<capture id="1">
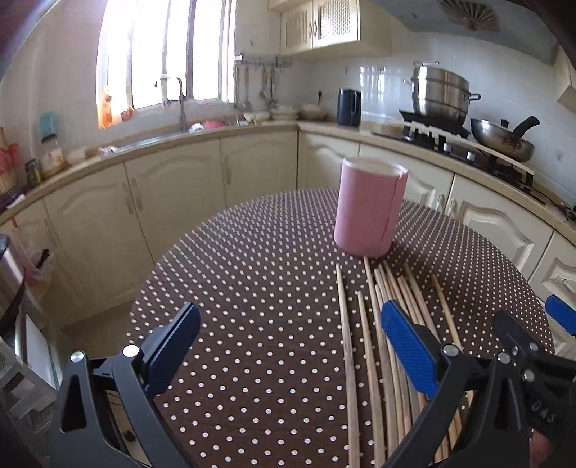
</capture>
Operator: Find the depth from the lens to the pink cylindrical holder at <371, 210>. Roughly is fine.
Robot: Relative to the camera, the pink cylindrical holder at <371, 210> sits at a depth of 24 cm.
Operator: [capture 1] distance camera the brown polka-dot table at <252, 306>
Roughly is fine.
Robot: The brown polka-dot table at <252, 306> sits 21 cm from the camera.
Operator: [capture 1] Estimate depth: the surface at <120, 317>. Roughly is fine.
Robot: The surface at <120, 317> is at a depth of 82 cm.
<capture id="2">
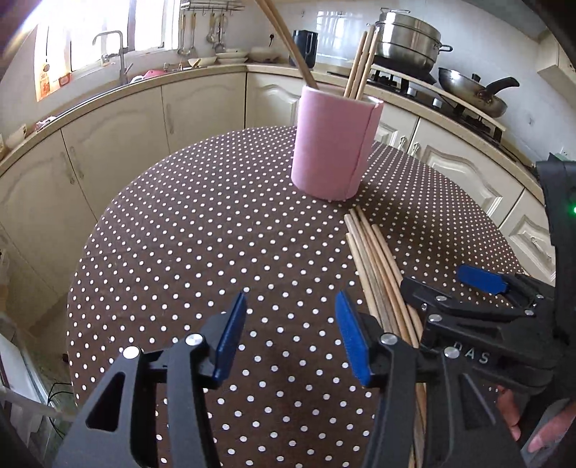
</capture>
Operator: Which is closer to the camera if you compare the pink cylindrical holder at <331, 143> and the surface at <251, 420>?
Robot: In this photo, of the pink cylindrical holder at <331, 143> and the surface at <251, 420>, the one closer to the camera is the surface at <251, 420>.
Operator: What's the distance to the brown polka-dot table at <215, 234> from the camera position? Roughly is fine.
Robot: From where the picture was taken, the brown polka-dot table at <215, 234> is about 18 cm away.
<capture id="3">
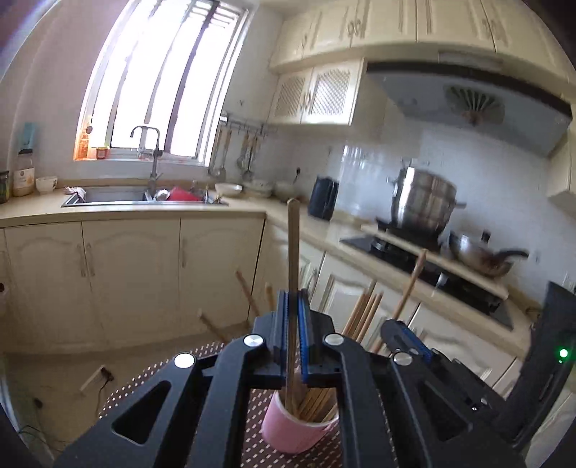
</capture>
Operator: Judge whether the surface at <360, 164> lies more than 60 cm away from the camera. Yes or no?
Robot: Yes.
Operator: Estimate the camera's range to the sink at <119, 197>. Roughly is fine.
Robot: The camera is separated from the sink at <119, 197> by 98 cm.
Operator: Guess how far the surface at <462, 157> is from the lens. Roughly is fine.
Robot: The surface at <462, 157> appears at a camera distance of 84 cm.
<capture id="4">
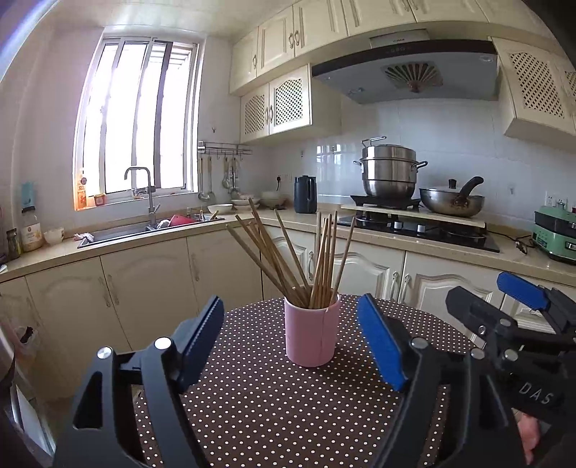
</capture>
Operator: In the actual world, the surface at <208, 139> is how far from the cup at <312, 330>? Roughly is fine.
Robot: The vector from the surface at <208, 139> to the cup at <312, 330> has a length of 164 cm.
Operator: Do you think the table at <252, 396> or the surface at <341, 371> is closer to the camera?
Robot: In this photo, of the table at <252, 396> and the surface at <341, 371>, the one closer to the camera is the table at <252, 396>.
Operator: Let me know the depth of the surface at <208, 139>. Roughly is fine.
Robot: The depth of the surface at <208, 139> is 149 cm.
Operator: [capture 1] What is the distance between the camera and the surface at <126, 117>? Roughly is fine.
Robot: Along the camera's viewing axis, the surface at <126, 117> is 93 cm out.
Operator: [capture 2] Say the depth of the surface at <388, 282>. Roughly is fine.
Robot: Looking through the camera, the surface at <388, 282> is about 16 cm away.
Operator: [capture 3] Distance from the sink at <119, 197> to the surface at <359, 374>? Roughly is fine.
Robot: The segment joining the surface at <359, 374> and the sink at <119, 197> has a length of 140 cm.
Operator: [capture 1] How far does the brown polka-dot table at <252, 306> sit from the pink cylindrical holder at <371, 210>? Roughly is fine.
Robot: Taking depth into account, the pink cylindrical holder at <371, 210> and the brown polka-dot table at <252, 306> are 17 cm apart.
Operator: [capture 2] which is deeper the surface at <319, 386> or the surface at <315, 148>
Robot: From the camera's viewpoint, the farther of the surface at <319, 386> and the surface at <315, 148> is the surface at <315, 148>.
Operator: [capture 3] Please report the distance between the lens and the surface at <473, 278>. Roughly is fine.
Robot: The camera is separated from the surface at <473, 278> by 54 cm.
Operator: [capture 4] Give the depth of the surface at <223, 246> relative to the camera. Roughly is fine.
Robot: Measured from the camera, the surface at <223, 246> is 112 cm away.
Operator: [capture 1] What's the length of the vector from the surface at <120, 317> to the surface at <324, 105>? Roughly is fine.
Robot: distance from the surface at <120, 317> to the surface at <324, 105> is roughly 199 cm
